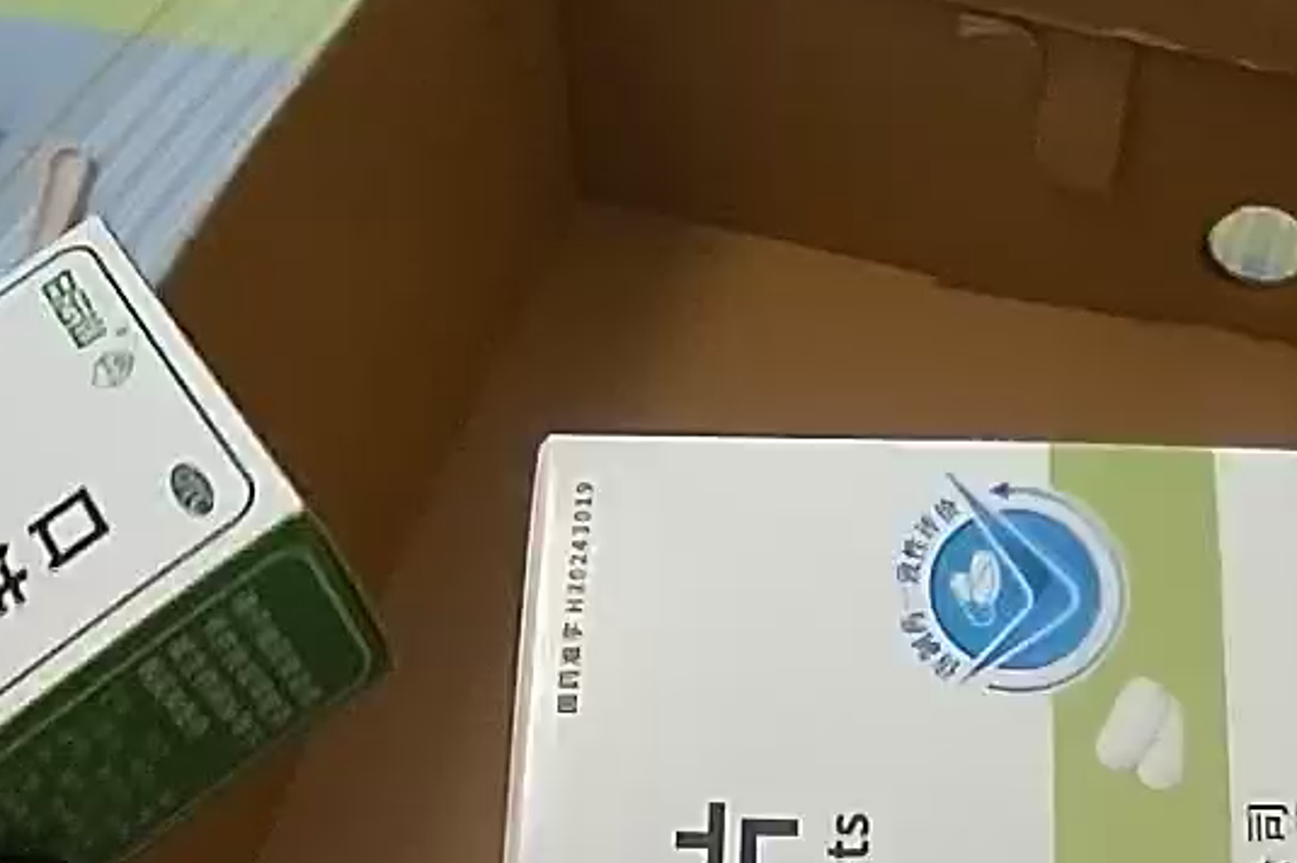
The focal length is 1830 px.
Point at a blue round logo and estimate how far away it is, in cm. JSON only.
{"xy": [1004, 578], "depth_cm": 12.8}
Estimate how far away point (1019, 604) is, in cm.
12.8
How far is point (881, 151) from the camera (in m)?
0.39
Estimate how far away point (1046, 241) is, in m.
0.40
